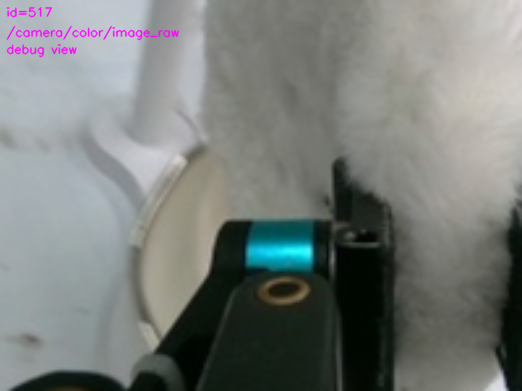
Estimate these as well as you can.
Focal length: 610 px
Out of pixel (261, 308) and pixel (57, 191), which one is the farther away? pixel (57, 191)
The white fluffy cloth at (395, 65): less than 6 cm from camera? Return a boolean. false
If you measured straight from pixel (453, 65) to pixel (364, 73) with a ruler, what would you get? 1.5 cm
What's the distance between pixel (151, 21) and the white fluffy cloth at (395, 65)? 22.5 cm
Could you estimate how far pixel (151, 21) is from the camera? 30.3 cm
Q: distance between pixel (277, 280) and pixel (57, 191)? 26.8 cm
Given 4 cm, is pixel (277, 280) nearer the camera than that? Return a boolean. false
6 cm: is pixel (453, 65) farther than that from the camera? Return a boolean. true
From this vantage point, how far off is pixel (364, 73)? 10.1 cm
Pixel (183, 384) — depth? 7.4 cm
